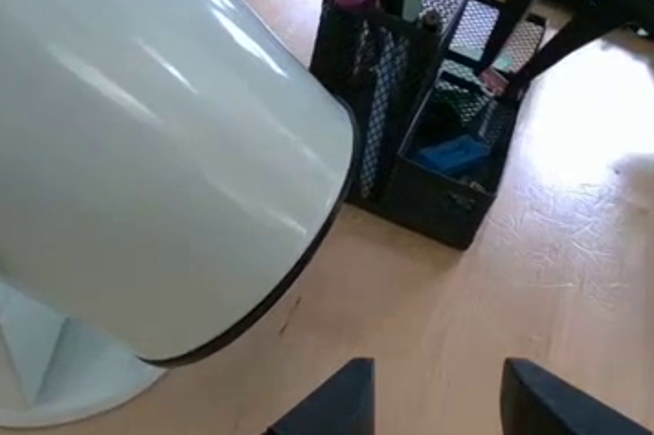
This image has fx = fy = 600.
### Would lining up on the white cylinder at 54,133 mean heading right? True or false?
False.

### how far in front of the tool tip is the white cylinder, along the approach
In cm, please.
3.1 cm.

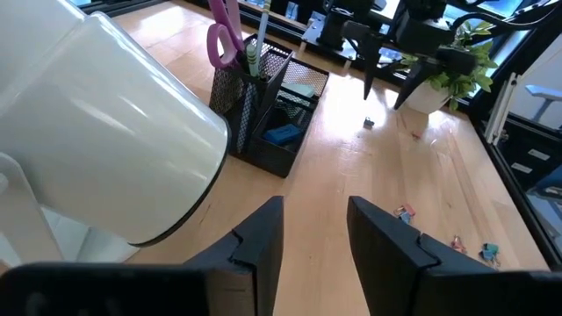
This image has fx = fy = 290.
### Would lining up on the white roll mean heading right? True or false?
False.

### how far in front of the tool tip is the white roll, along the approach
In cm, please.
3.0 cm.

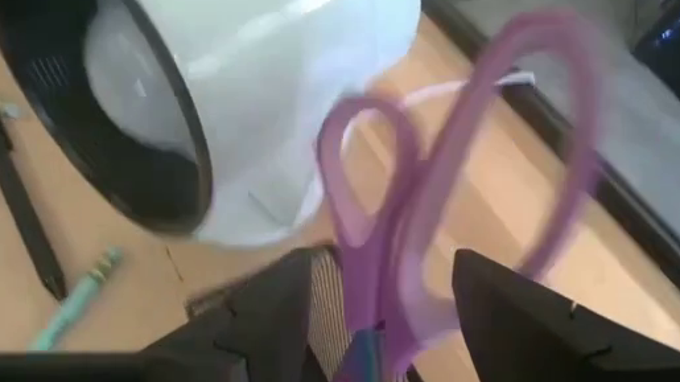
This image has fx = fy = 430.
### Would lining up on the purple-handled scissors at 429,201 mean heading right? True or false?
True.

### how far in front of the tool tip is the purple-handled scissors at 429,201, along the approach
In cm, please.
1.0 cm.

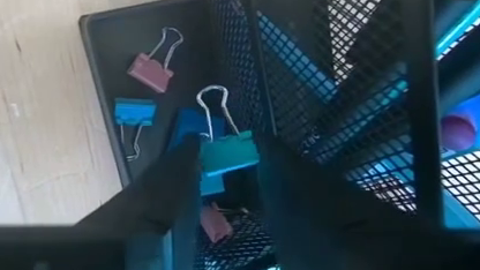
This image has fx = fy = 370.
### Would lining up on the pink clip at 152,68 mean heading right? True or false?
False.

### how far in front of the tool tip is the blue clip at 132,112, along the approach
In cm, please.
3.5 cm.

